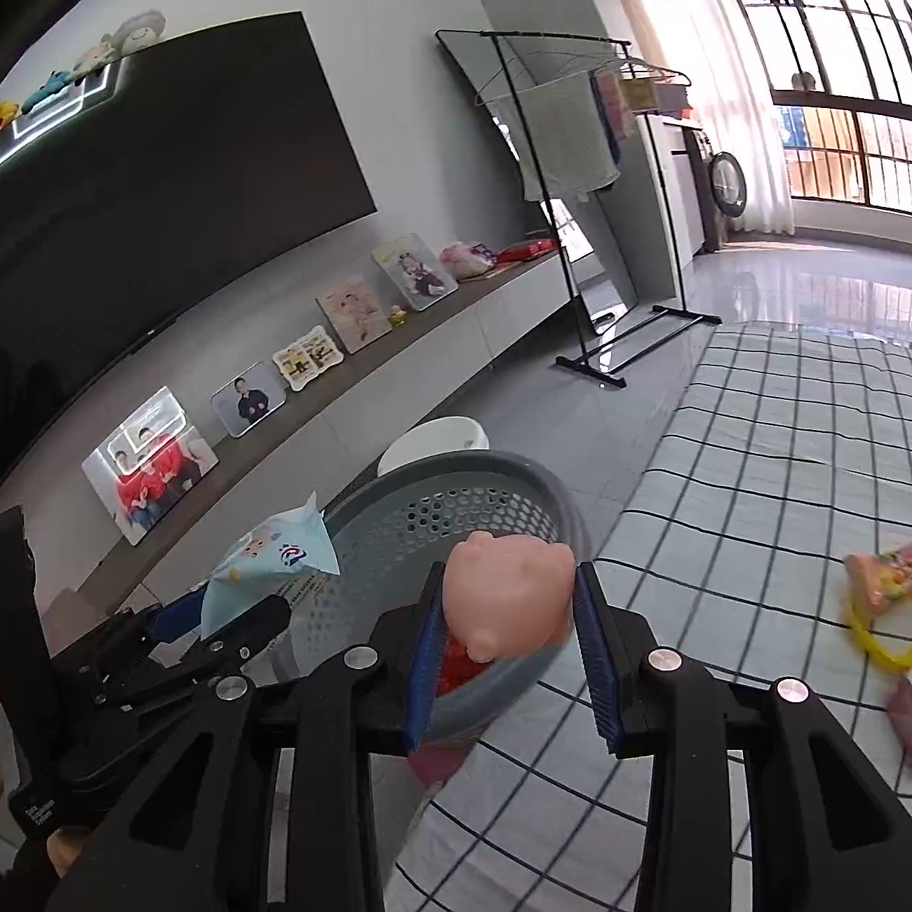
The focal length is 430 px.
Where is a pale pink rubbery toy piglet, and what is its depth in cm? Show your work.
Position in the image: (506, 590)
Opposite edges: (442, 593), (569, 604)
Span in the image = sqrt((569 - 442)^2 + (604 - 593)^2) = 127 px
Real span: about 3.3 cm
Depth = focal length * real span / span in the image = 430 * 3.3 / 127 = 11.2 cm
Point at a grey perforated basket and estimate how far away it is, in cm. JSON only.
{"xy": [405, 520], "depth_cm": 42.7}
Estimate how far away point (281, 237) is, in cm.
86.5
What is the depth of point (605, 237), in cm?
165.6
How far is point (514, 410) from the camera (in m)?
1.363
